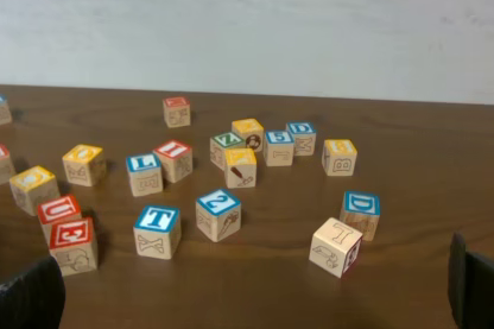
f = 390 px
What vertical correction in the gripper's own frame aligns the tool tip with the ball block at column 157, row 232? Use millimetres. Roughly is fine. down by 112
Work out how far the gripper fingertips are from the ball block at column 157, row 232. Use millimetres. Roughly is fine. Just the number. 223
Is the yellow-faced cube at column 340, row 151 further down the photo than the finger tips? no
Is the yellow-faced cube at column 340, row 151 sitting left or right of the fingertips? right
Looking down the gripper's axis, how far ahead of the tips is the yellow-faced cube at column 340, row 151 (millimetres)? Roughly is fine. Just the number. 315
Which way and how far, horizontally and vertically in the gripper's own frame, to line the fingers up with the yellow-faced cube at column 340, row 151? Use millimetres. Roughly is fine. right by 94, down by 105
